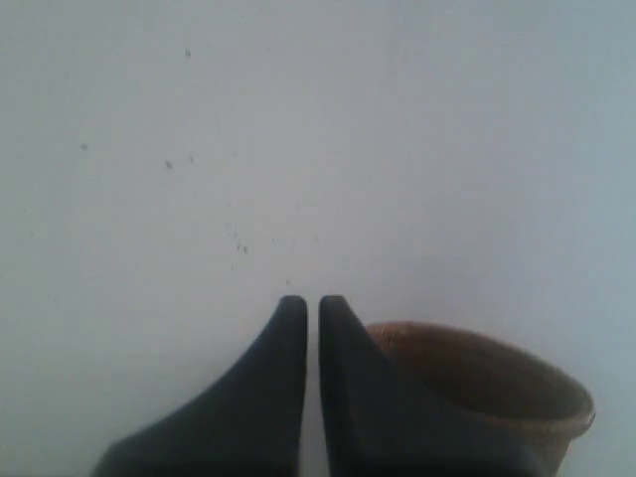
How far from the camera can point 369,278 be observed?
25.38 inches

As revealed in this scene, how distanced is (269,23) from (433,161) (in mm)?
275

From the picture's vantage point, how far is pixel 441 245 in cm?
67.1

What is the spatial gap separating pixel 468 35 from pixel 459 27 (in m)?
0.02

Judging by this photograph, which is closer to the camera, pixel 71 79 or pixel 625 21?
pixel 71 79

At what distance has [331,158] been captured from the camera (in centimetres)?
63.3

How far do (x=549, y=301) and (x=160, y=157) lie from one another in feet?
1.85

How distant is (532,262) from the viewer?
2.288 feet

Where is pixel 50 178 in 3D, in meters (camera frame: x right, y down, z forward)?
(-0.311, -0.045, 0.577)

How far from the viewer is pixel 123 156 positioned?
0.59m

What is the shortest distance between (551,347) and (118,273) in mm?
598

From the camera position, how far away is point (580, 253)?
0.71 m

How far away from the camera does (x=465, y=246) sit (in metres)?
0.68

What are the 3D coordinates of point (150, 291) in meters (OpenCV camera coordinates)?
(-0.201, 0.091, 0.597)

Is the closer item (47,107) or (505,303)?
(47,107)

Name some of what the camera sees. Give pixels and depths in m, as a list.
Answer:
- wicker basket (517, 393): 0.633 m

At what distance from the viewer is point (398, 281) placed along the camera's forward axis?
654 mm
